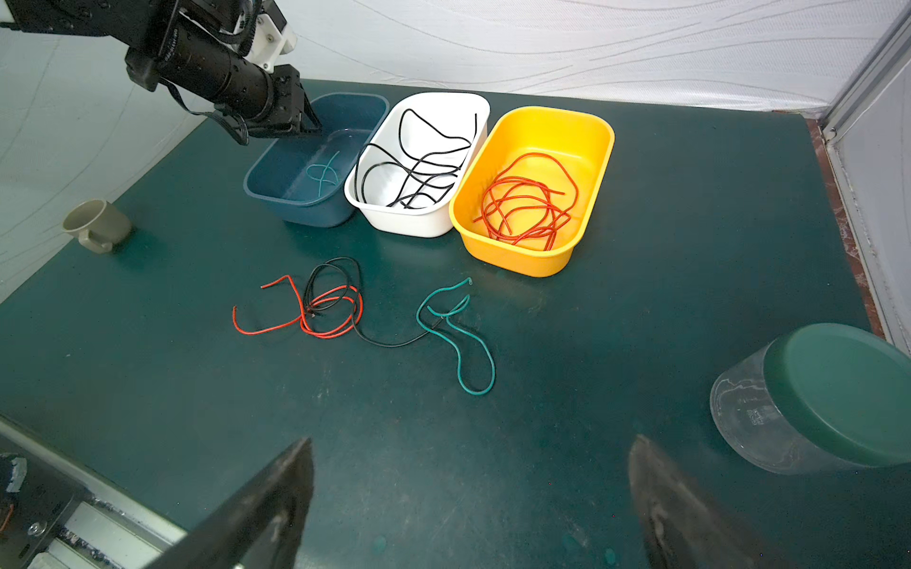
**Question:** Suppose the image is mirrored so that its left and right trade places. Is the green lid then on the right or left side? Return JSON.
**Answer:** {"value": "left"}

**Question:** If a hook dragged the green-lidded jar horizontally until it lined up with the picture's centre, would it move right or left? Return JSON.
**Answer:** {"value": "left"}

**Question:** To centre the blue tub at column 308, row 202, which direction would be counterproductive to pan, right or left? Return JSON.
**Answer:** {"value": "right"}

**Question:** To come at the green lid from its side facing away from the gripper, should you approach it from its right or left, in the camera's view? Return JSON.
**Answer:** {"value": "right"}

